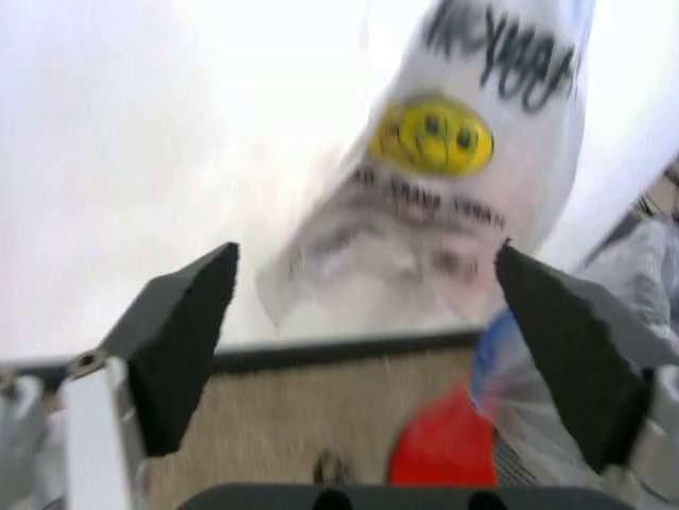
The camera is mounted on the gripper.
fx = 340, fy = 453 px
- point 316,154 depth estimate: 36 centimeters
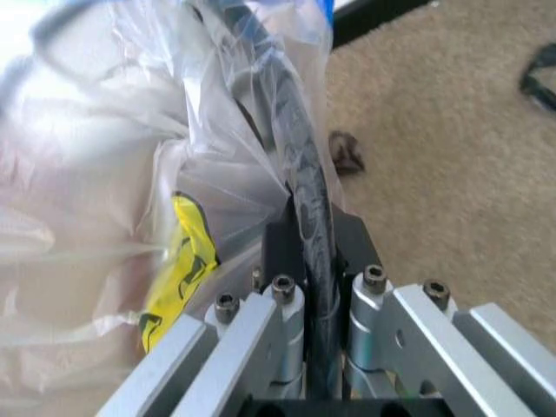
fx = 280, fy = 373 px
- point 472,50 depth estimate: 35 centimeters
